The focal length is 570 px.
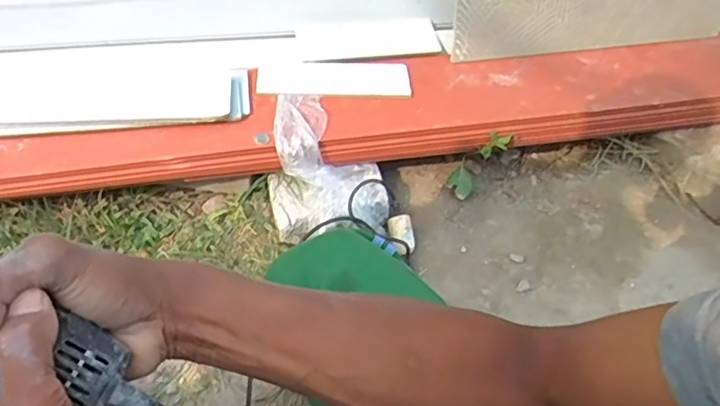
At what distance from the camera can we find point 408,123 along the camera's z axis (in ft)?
3.41

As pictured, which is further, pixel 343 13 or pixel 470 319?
pixel 343 13

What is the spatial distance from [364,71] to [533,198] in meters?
0.43

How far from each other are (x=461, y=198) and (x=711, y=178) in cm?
52.6

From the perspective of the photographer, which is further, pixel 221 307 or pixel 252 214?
pixel 252 214

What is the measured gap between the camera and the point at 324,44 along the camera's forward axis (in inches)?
46.03

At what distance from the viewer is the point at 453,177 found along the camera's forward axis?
45.09 inches

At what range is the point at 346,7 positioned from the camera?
1.18m

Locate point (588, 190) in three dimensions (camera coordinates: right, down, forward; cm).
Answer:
(47.0, -2.7, 121.7)

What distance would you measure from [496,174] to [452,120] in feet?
0.75

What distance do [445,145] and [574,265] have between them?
1.054ft

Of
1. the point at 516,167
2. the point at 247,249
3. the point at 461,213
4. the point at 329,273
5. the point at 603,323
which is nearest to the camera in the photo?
the point at 603,323

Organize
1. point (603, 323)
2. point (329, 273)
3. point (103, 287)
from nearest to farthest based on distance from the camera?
point (103, 287) < point (603, 323) < point (329, 273)

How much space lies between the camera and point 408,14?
121.5cm

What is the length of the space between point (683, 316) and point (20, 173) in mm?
969

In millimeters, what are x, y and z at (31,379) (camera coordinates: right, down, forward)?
(-158, 85, 270)

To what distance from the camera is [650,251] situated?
1123mm

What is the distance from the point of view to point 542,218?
1167 mm

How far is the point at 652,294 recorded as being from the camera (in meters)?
1.05

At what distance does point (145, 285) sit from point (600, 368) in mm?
262

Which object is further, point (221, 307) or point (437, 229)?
point (437, 229)

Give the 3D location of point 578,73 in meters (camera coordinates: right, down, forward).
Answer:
(0.471, -0.280, 1.259)

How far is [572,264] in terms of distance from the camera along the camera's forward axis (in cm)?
108.3
